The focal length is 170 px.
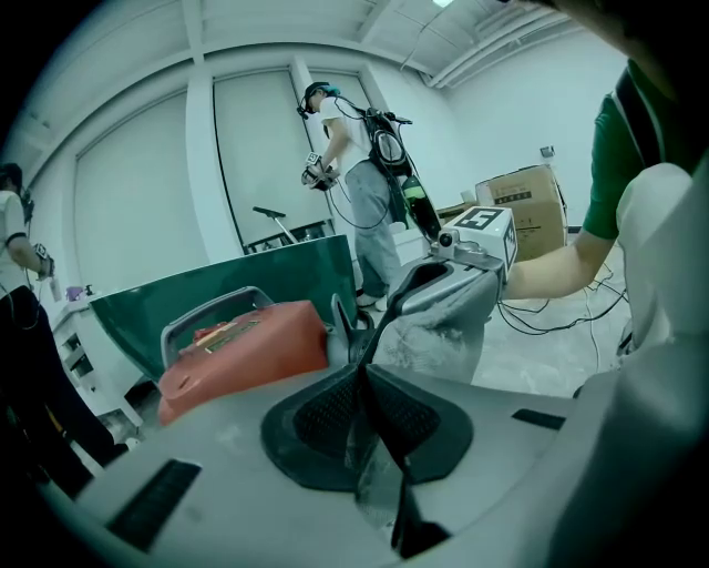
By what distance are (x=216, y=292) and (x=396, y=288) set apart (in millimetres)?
499

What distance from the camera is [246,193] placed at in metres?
1.122

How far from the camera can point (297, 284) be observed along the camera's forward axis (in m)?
0.562

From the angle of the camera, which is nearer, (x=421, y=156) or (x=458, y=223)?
(x=458, y=223)

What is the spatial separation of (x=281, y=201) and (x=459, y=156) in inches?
88.38

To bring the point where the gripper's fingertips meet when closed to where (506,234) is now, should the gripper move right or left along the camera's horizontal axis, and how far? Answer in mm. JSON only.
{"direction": "right", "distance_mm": 169}

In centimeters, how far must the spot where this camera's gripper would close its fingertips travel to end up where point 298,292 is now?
50.3

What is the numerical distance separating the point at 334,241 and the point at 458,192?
198.1cm

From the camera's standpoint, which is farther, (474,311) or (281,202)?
(281,202)

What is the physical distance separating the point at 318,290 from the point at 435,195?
172.7cm

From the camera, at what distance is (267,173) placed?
3.820 ft

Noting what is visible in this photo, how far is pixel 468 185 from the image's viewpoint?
5.720 ft

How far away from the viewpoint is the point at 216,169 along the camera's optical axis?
0.856 meters

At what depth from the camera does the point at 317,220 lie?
1400 millimetres

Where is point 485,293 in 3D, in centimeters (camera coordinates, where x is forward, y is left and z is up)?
(14.4, -13.1, -1.1)

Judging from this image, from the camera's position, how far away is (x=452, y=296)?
0.144m

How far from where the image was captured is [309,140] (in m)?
1.246

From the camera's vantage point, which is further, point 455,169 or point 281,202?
point 455,169

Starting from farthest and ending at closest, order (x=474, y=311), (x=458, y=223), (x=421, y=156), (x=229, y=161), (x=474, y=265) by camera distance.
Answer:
(x=421, y=156) → (x=229, y=161) → (x=458, y=223) → (x=474, y=265) → (x=474, y=311)

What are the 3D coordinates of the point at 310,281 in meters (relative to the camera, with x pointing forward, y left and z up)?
(0.597, 0.165, 0.004)

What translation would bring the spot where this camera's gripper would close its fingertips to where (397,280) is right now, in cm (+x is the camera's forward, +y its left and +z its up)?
(7.8, -3.9, 5.6)

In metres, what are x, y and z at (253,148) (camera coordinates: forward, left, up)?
(1.068, 0.880, 1.149)

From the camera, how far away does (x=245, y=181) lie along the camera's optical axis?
3.606 feet

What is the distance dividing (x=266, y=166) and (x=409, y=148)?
55.43 inches

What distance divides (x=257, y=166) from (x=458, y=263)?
163.1 cm

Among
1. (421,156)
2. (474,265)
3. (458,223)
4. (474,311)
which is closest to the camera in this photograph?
(474,311)

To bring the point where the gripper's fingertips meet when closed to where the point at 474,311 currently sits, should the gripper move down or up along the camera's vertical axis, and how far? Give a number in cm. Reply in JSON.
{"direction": "up", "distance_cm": 2.5}
